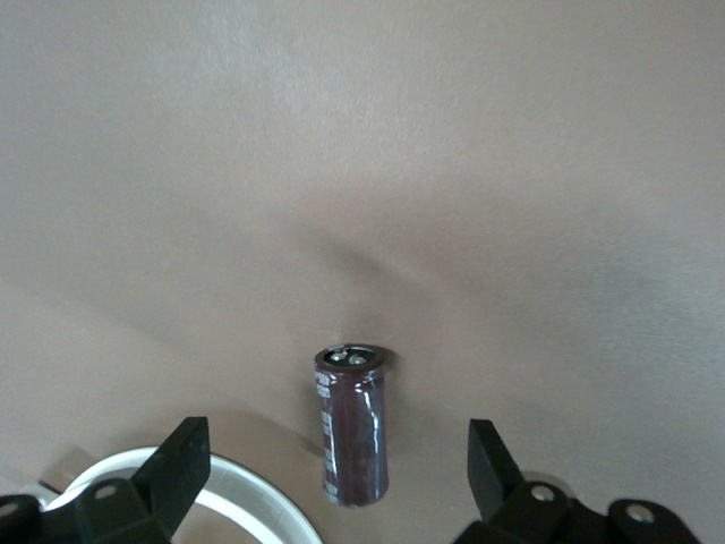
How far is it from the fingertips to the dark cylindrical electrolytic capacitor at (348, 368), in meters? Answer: Estimated at 0.03 meters.
